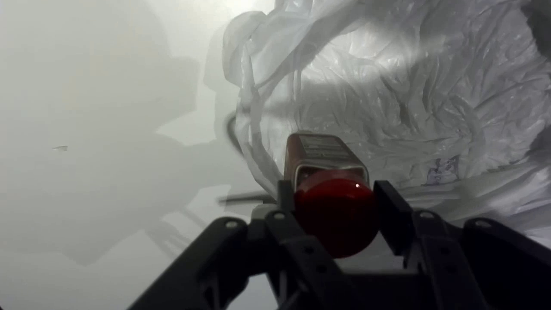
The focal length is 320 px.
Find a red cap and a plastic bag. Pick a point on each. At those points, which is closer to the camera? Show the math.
Red cap: pixel (335, 209), depth ≈ 14.6 cm
Plastic bag: pixel (412, 76), depth ≈ 26.9 cm
Depths: 14.6 < 26.9
Closer: red cap
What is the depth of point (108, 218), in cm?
34.8
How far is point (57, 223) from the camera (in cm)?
35.4
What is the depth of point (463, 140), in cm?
28.1
